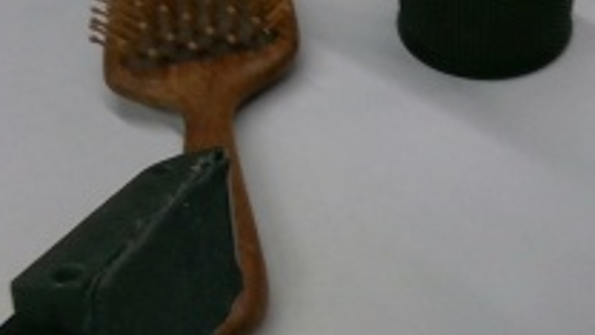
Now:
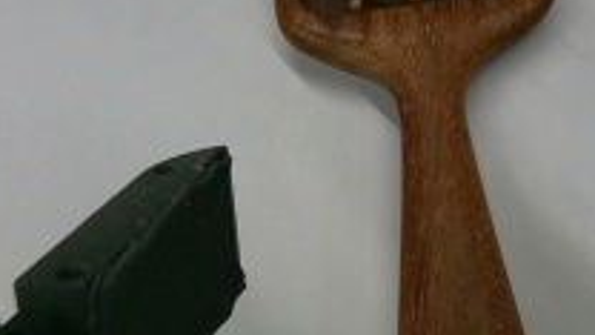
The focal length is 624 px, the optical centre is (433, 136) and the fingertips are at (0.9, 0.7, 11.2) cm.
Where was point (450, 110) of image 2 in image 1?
[220, 121]
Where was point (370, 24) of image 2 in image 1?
[167, 73]
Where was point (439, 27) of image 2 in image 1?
[215, 71]
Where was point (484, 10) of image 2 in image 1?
[246, 59]
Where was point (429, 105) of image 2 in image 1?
[205, 118]
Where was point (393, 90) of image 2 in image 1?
[181, 111]
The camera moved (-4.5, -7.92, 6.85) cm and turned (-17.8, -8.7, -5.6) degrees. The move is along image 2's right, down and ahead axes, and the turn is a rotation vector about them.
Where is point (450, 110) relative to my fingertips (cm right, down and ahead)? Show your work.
Same point in image 1: (220, 121)
Lens distortion: small
Without the rotation = (220, 121) rotated by (17.8, 8.7, 5.6) degrees = (324, -94)
Shift in y = -94 - 110 = -204 px
Pixels from centre = -94 - 136 = -230 px
Depth = (focal length * move down - pixels from centre * move ahead) / shift = (624 * (-7.92) - (-230) * 6.85) / (-204) = (-4942.08 - (-1575.5)) / (-204) = -3366.58 / (-204) = 16.5 cm
Right of the camera = (x - centre x) * depth / focal length = (450 - 433) * 16.5 / 624 = 0.4 cm
Down from the camera = (y - centre y) * depth / focal length = (110 - 136) * 16.5 / 624 = -0.7 cm
From the fingertips = (right, down, depth) - fingertips = (0.4, -0.7, 16.5) - (0.9, 0.7, 11.2) = (-0.5, -1.4, 5.3) cm
Would the fingertips close on that exact spot? no
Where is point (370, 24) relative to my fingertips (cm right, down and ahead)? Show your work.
Same point in image 1: (167, 73)
Lens distortion: small
Without the rotation = (167, 73) rotated by (17.8, 8.7, 5.6) degrees = (273, -150)
Shift in y = -150 - 24 = -174 px
Pixels from centre = -150 - 136 = -286 px
Depth = (focal length * move down - pixels from centre * move ahead) / shift = (624 * (-7.92) - (-286) * 6.85) / (-174) = (-4942.08 - (-1959.1)) / (-174) = -2982.98 / (-174) = 17.1 cm
Right of the camera = (x - centre x) * depth / focal length = (370 - 433) * 17.1 / 624 = -1.7 cm
Down from the camera = (y - centre y) * depth / focal length = (24 - 136) * 17.1 / 624 = -3.1 cm
From the fingertips = (right, down, depth) - fingertips = (-1.7, -3.1, 17.1) - (0.9, 0.7, 11.2) = (-2.6, -3.8, 5.9) cm
Would the fingertips close on that exact spot? no
